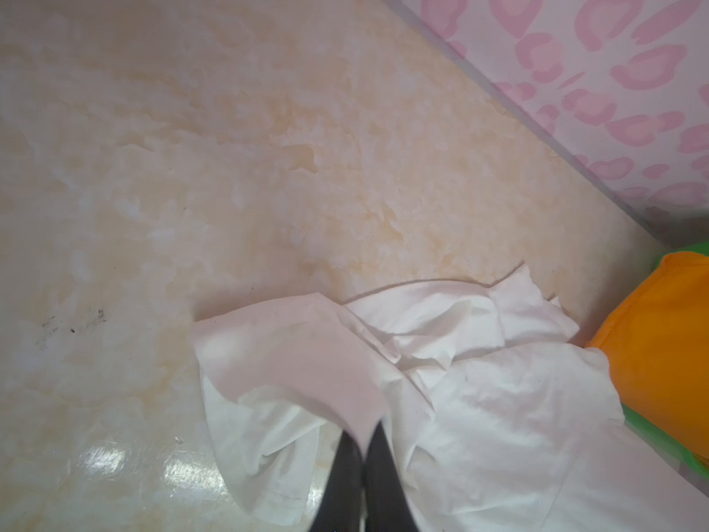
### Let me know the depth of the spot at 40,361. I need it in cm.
It's roughly 24 cm from the lens.

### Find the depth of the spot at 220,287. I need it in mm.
Its depth is about 286 mm.

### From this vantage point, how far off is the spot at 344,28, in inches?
Estimated at 14 in.

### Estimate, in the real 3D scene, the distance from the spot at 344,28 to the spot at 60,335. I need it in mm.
About 395 mm.

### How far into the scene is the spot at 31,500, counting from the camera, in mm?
Roughly 233 mm.

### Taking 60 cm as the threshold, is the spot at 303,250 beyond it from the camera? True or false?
False

